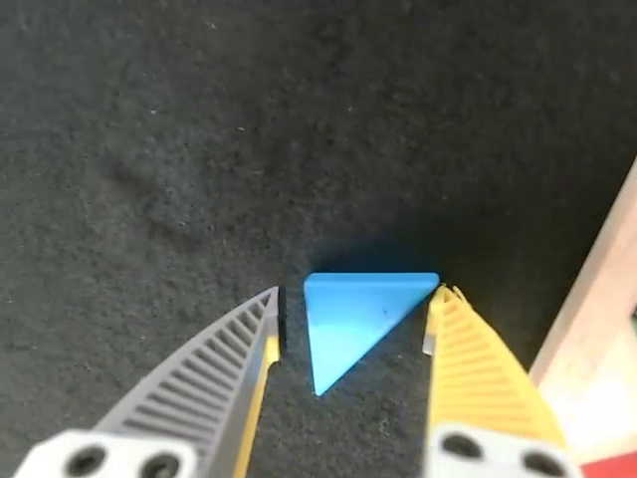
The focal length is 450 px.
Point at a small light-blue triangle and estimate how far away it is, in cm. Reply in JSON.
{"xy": [348, 323], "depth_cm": 12.7}
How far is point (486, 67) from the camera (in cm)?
10.8
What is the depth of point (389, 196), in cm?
12.1
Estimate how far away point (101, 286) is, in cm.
15.5
